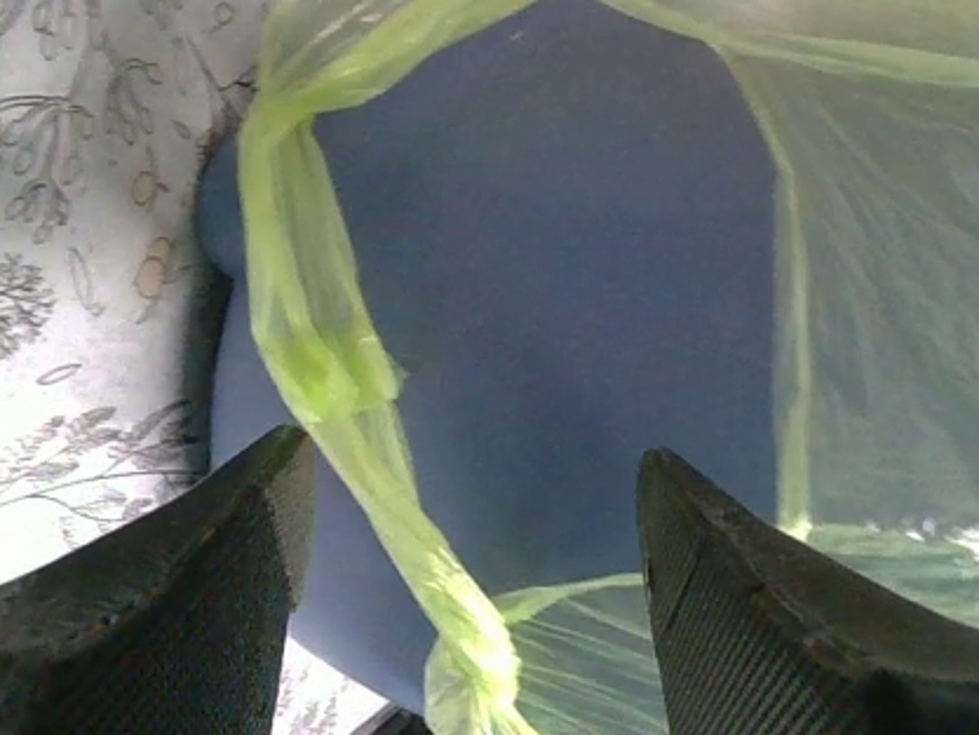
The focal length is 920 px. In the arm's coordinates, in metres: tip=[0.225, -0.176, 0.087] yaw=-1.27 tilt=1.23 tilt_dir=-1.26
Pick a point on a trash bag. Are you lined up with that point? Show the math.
Trash bag: at (970, 329)
Going straight down, the gripper lands at: (44, 318)
Gap right in the image ≈ 0.038 m
Gap up in the image ≈ 0.021 m
Image right, in the arm's axes = (cos(yaw), sin(yaw)) = (cos(-1.27), sin(-1.27)) = (0.296, -0.955)
Image up, in the arm's axes = (-sin(yaw), cos(yaw)) = (0.955, 0.296)
Move = gap right · image right + gap up · image up = 0.038 · (0.296, -0.955) + 0.021 · (0.955, 0.296) = (0.031, -0.030) m
Target = tip + move = (0.225, -0.176) + (0.031, -0.030) = (0.256, -0.206) m
Distance to move = √(0.031² + (-0.030)²) = 0.043 m
Lined up (within 0.02 m)? 0.043 ≥ 0.02, so no
